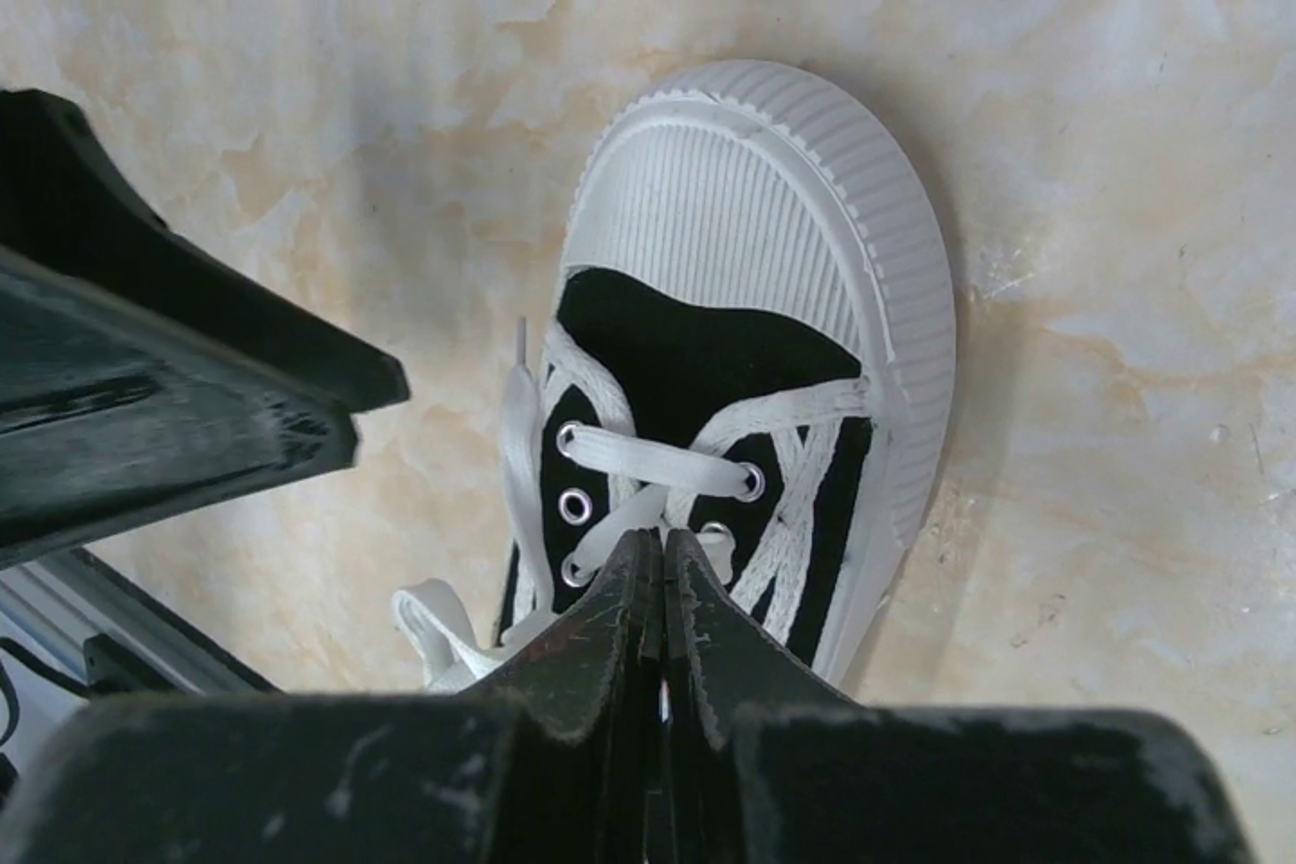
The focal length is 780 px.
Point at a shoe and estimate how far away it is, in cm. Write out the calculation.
Location: (728, 413)
Opposite edges: (544, 348), (923, 516)
Apparent size = sqrt((923 - 544)**2 + (516 - 348)**2) = 415 px
True size ~ 9.5 cm
Depth = focal length * true size / apparent size = 780 * 9.5 / 415 = 17.9 cm
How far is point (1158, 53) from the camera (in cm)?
14.7
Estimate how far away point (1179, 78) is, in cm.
14.6
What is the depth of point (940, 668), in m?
0.200
